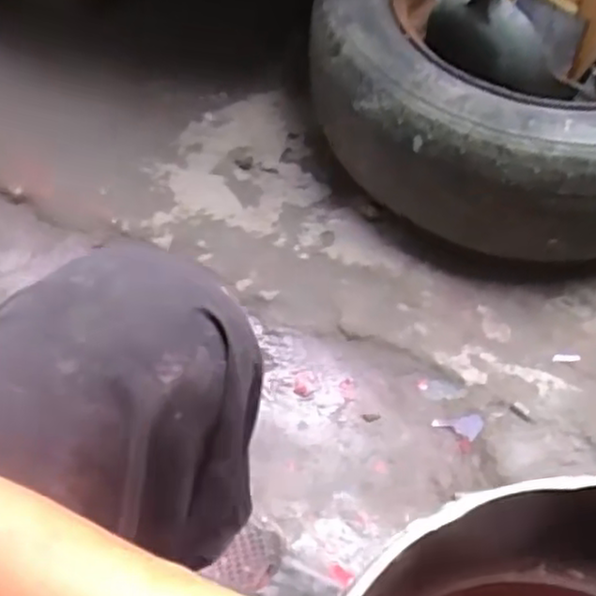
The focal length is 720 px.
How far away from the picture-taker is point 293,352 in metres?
0.85

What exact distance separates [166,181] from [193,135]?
11.2cm

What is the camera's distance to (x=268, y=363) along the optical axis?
0.85 m

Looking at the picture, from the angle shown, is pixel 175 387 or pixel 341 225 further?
pixel 341 225

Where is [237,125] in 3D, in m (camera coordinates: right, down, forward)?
(-0.085, -0.244, 1.073)

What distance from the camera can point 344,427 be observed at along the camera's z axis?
801mm

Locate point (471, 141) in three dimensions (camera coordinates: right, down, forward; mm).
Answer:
(187, -166, 787)

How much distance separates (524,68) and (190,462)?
749 millimetres

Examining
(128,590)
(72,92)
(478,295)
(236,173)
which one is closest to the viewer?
(128,590)

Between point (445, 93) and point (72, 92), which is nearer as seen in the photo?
point (445, 93)

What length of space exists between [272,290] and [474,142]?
295mm

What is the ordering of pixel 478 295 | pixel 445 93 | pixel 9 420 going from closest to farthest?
1. pixel 9 420
2. pixel 445 93
3. pixel 478 295

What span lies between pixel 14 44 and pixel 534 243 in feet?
3.16

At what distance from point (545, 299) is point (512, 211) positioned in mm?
122

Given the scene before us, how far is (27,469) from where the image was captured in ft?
1.04

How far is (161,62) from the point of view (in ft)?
4.56

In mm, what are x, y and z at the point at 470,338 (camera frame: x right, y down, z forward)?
(205, 48, 841)

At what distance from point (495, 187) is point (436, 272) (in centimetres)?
14.0

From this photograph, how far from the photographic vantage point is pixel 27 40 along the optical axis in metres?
1.33

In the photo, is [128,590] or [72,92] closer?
[128,590]

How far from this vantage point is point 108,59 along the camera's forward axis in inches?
53.11

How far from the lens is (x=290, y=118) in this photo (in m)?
1.05

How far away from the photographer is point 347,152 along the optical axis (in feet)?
3.02
